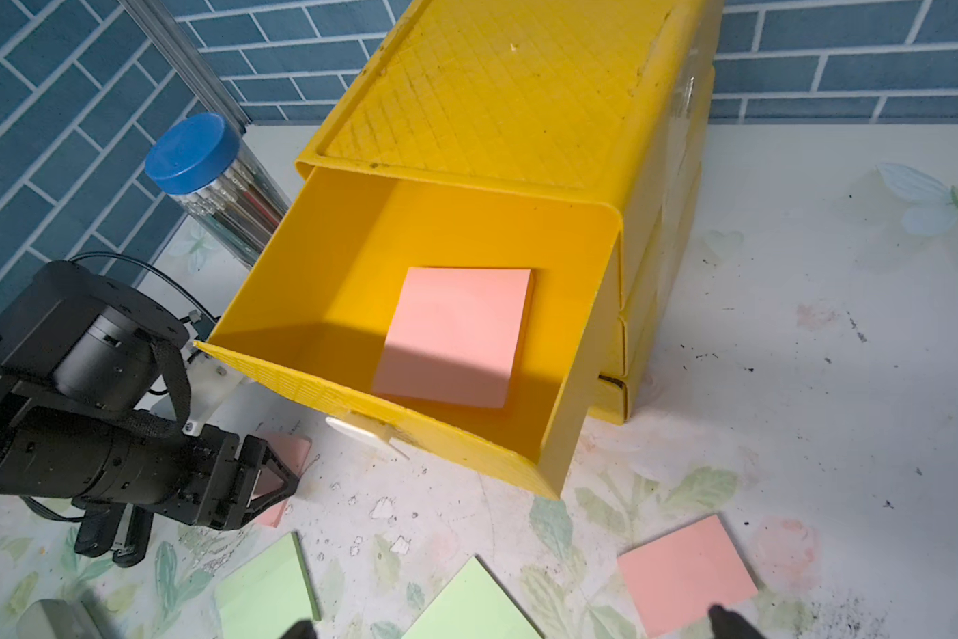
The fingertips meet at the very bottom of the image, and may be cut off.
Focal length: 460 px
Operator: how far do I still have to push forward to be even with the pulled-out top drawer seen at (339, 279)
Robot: about 229 millimetres
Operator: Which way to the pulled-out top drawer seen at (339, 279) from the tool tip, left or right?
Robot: left
